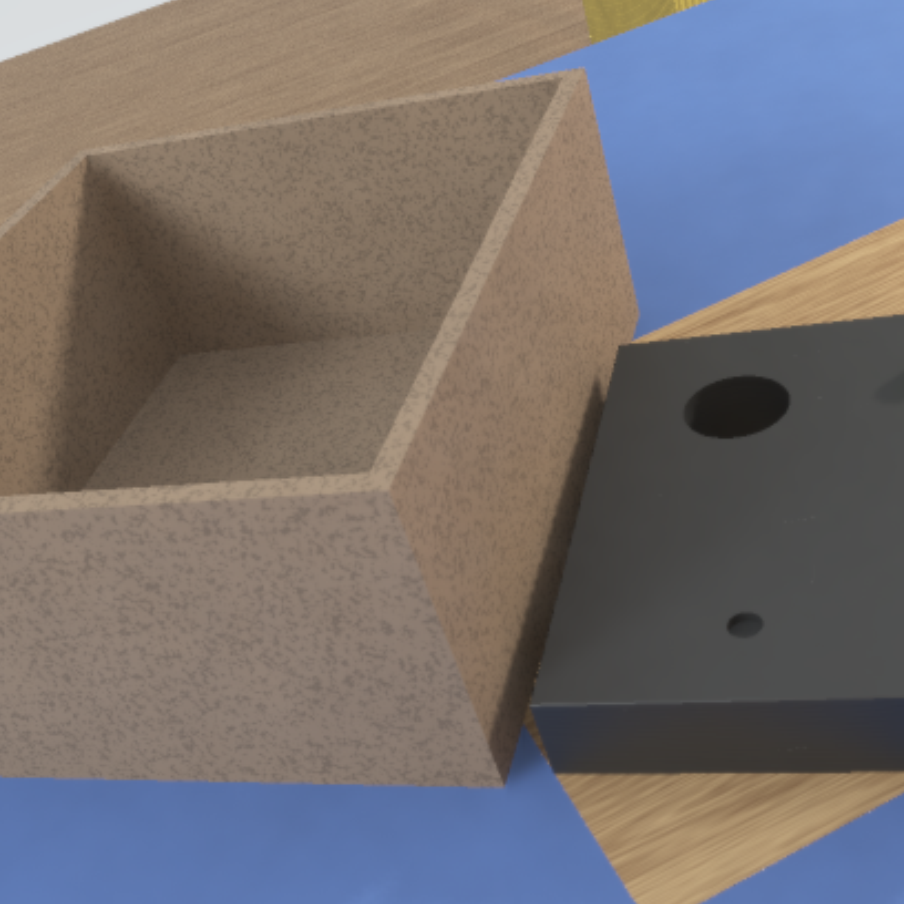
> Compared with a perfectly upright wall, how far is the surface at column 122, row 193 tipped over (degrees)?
0°
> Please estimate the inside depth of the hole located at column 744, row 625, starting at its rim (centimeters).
0.4 cm
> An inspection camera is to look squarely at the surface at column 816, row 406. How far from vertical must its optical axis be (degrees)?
0°
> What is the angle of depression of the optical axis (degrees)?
33°
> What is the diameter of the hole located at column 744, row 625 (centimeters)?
1.2 cm
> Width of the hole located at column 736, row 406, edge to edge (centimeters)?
4.3 cm
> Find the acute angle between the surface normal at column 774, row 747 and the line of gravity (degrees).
90°
